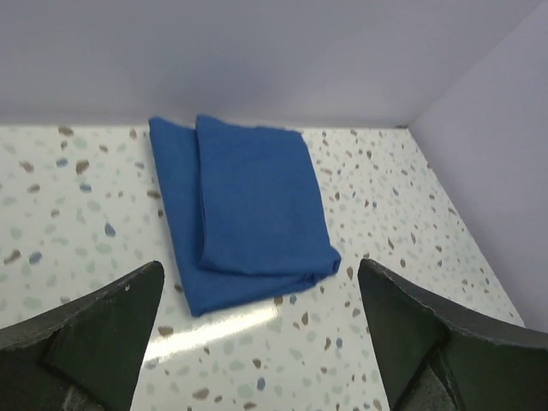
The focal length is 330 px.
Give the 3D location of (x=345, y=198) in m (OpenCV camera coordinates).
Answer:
(0.137, -0.021, 0.695)

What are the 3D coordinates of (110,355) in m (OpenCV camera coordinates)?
(-0.051, 0.044, 0.099)

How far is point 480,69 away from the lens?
2.620 feet

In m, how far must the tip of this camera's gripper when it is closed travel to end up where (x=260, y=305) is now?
0.373

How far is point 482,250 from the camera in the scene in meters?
0.822

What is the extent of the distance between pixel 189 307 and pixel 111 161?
0.254m

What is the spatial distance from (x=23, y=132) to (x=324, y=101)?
541mm

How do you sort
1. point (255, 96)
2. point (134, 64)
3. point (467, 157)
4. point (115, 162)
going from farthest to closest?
point (467, 157) > point (255, 96) > point (115, 162) > point (134, 64)

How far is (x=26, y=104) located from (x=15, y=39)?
10.5 centimetres

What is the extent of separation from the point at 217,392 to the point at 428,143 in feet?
2.724

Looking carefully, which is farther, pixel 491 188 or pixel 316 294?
pixel 491 188

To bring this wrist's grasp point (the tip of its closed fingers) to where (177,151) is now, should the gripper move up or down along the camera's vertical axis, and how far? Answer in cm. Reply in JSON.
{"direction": "up", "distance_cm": 11.2}

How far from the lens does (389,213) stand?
73.2 centimetres

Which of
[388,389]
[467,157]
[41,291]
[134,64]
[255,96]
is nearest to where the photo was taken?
[388,389]

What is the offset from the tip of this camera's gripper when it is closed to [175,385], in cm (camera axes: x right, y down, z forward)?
(-11.8, 19.1, 25.4)

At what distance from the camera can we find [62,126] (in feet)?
1.652

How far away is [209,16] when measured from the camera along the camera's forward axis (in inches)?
17.62

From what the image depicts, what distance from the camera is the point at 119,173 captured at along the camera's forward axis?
0.505 m

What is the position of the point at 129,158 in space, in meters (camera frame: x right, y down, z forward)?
(-0.237, -0.078, 0.525)

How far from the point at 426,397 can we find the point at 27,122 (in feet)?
1.969

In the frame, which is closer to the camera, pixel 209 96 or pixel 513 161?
pixel 209 96

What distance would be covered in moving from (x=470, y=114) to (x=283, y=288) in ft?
2.216

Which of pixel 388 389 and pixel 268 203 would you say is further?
pixel 268 203

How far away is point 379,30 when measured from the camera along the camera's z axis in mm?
586

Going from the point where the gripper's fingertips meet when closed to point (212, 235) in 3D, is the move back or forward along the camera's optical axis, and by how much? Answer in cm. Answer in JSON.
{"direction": "forward", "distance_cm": 30.3}

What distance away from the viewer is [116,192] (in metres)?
0.489

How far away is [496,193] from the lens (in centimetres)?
80.5
